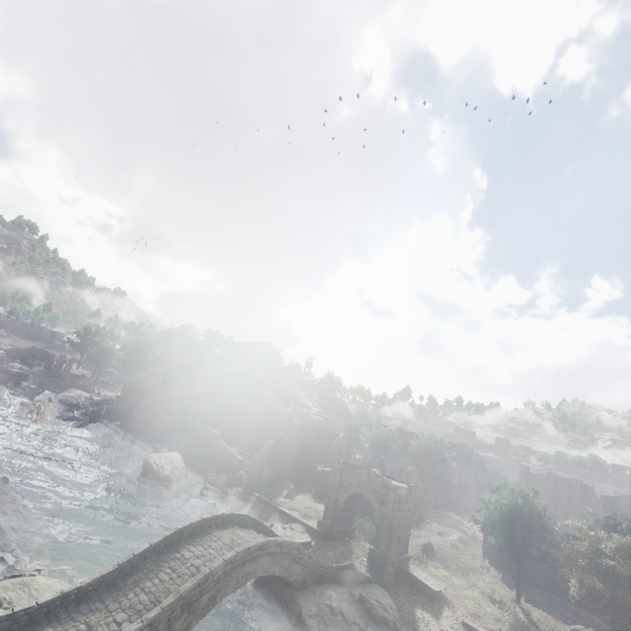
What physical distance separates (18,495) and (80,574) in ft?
30.2

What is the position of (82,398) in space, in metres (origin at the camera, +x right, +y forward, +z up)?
(-39.15, 52.97, -13.99)

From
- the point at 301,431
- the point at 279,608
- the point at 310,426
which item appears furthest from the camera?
the point at 310,426

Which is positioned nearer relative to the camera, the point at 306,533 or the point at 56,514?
the point at 56,514

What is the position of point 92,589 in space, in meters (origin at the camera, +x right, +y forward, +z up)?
(-9.75, 13.77, -11.94)

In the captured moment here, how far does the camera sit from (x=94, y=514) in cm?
2534

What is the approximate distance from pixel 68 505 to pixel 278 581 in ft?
59.8

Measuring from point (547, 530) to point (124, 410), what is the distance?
55571 millimetres

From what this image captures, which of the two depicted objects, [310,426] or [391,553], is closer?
[391,553]

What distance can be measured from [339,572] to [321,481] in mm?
21836

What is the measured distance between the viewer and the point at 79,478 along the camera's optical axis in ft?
102

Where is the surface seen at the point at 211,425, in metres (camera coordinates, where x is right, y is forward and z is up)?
(-18.29, 55.47, -19.33)

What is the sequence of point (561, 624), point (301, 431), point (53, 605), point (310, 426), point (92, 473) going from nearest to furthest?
1. point (53, 605)
2. point (561, 624)
3. point (92, 473)
4. point (301, 431)
5. point (310, 426)

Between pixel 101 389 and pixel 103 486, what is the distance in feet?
133

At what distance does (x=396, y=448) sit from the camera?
75625 mm

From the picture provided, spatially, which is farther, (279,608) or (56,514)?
(56,514)

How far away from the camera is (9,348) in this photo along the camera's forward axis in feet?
233

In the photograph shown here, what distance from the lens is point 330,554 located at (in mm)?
25547

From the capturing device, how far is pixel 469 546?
37.7 m

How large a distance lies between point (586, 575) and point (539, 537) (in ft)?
29.2

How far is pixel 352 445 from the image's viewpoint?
174 ft

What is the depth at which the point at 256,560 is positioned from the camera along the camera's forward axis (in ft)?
53.1

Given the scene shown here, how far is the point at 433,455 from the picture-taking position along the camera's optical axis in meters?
64.7
